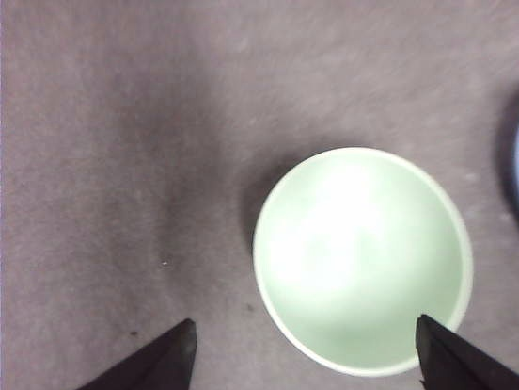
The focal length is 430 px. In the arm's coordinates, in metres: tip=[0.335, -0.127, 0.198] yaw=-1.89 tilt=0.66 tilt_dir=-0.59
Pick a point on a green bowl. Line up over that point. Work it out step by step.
Green bowl: pixel (362, 244)
Going straight down, the gripper lands at: (259, 341)
Gap right in the image ≈ 0.072 m
Gap up in the image ≈ 0.066 m
Image right, in the arm's axes = (cos(yaw), sin(yaw)) = (cos(-1.89), sin(-1.89)) = (-0.314, -0.949)
Image up, in the arm's axes = (-sin(yaw), cos(yaw)) = (0.949, -0.314)
Move = gap right × image right + gap up × image up = 0.072 × (-0.314, -0.949) + 0.066 × (0.949, -0.314) = (0.040, -0.089) m
Goal = tip + move = (0.335, -0.127) + (0.040, -0.089) = (0.375, -0.216) m
Distance to move = √(0.040² + (-0.089)²) = 0.098 m
Lined up already (within 0.02 m)? 0.098 ≥ 0.02, so no
